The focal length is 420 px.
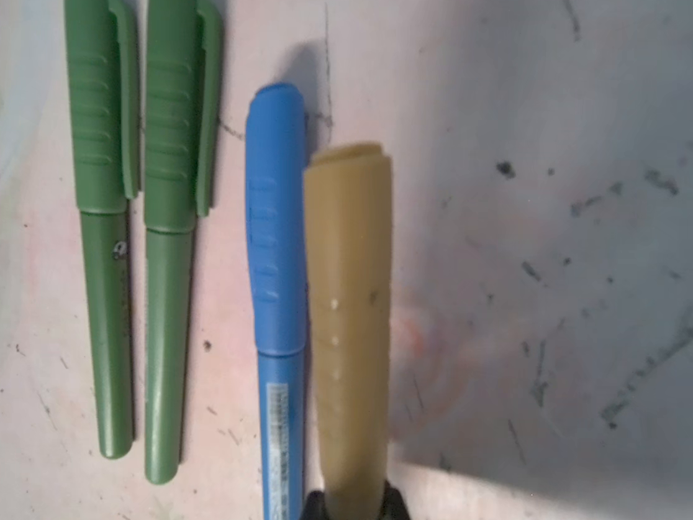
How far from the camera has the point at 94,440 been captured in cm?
16.1

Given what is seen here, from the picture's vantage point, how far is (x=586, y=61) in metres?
0.077

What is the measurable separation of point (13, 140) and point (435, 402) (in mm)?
164

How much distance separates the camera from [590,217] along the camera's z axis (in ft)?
0.265

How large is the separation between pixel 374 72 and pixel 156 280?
3.11 inches

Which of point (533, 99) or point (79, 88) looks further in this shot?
point (79, 88)

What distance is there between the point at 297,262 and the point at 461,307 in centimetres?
3.9

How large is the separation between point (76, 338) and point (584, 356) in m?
0.164

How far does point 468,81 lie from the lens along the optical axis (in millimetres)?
86

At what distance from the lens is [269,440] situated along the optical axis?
11.1 centimetres

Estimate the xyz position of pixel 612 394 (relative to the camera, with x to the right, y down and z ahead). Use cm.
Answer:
(5.4, 2.5, 8.4)

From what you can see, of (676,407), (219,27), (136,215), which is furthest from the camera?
(136,215)

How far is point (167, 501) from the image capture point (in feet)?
0.485

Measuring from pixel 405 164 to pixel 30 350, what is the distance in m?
0.168

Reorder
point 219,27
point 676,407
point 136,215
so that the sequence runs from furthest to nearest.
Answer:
point 136,215, point 219,27, point 676,407

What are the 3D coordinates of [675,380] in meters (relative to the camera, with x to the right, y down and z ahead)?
(0.063, 0.022, 0.079)

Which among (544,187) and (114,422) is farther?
(114,422)

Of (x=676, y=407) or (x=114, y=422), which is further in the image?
(x=114, y=422)

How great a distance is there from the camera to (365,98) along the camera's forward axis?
0.313 ft

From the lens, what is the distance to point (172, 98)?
0.348 ft

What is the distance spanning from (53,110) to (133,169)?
0.042m

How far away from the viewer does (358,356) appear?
0.066 m

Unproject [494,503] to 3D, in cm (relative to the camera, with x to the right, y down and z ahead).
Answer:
(3.5, 5.4, 9.8)
